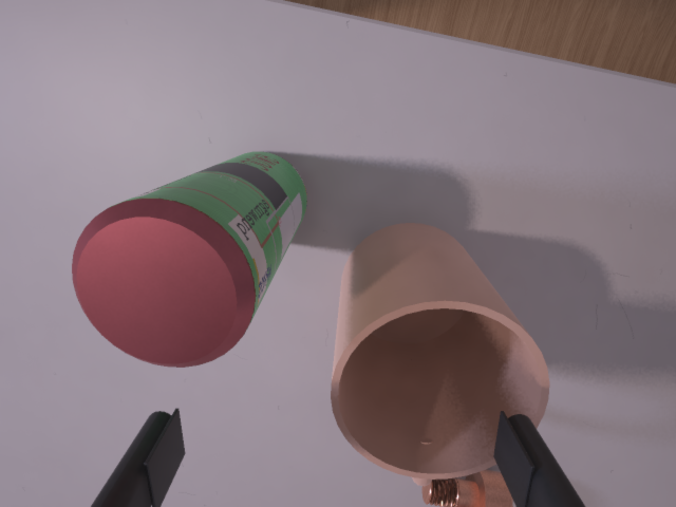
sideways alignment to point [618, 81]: 14.4 cm right
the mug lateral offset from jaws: 5.3 cm right
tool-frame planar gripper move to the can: 4.0 cm left and 6.8 cm up
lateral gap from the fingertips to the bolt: 8.9 cm right
